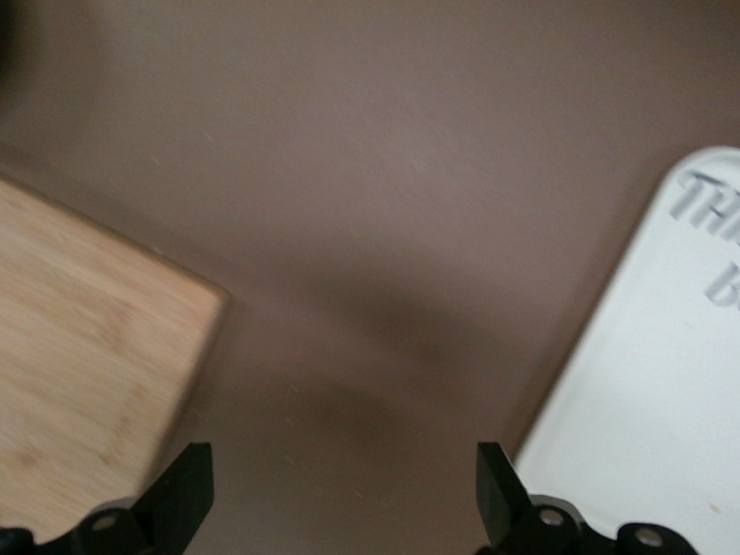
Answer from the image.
Lining my fingers up with the cream tray at (646, 382) takes a sideways move of 19 cm to the right.
The wooden cutting board at (82, 382) sits 24 cm from the gripper's fingertips.
In the gripper's forward direction, the gap from the tips to the cream tray at (646, 382) measures 13 cm.
